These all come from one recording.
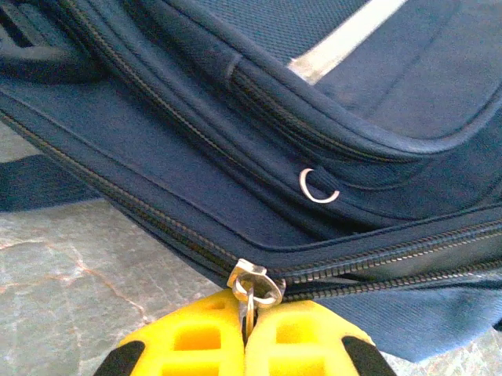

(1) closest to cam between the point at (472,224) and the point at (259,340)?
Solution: The point at (259,340).
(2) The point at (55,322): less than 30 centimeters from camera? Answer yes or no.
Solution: Yes.
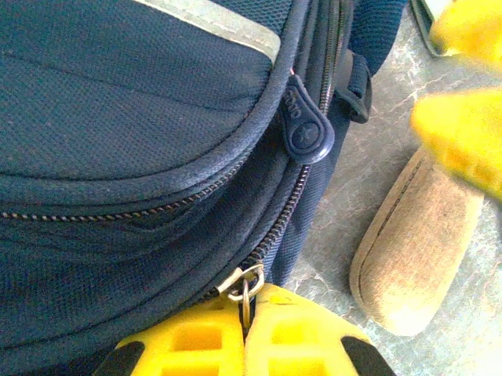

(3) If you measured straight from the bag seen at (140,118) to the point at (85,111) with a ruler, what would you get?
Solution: About 1.1 centimeters.
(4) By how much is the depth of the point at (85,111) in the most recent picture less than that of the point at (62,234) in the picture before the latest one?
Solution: 7.4 centimeters.
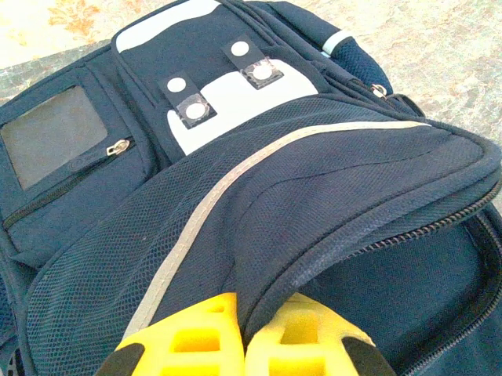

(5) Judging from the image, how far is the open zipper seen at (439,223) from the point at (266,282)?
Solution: About 5.2 centimeters.
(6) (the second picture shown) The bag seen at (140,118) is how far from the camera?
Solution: About 6.8 centimeters.
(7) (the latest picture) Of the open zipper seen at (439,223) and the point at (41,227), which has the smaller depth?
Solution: The open zipper seen at (439,223).
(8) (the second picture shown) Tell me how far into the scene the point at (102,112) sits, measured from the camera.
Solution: About 6.6 centimeters.
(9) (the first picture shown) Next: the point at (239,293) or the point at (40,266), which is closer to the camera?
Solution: The point at (239,293).
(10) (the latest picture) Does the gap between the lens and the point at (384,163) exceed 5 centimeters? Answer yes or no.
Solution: Yes.
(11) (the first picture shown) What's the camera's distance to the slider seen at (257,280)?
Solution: About 7.8 centimeters.
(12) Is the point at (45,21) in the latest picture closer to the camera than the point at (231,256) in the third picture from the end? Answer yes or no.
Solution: No.
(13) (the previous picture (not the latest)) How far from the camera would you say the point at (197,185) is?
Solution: About 7.1 centimeters.
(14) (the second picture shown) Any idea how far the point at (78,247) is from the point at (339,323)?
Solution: About 6.2 centimeters.
